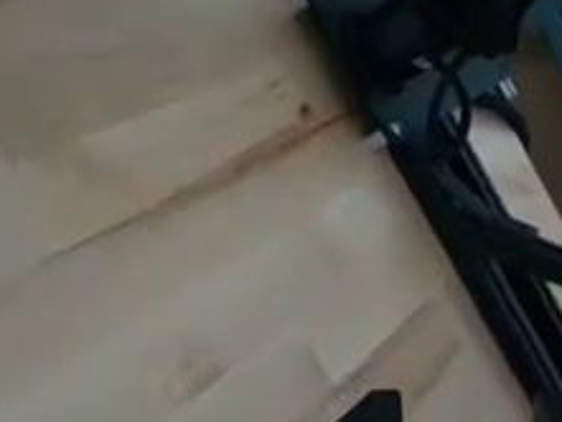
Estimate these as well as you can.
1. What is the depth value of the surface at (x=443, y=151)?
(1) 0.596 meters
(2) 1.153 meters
(1) 0.596 meters
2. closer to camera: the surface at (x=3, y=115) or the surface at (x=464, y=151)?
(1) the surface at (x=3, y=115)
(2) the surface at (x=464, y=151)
(1) the surface at (x=3, y=115)
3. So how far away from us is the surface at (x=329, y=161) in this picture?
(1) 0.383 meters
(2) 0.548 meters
(2) 0.548 meters
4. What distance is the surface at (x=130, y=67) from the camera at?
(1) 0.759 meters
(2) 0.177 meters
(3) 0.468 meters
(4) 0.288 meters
(3) 0.468 meters
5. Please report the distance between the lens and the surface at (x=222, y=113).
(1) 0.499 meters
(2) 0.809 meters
(1) 0.499 meters
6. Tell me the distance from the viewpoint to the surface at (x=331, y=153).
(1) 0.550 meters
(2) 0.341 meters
(1) 0.550 meters
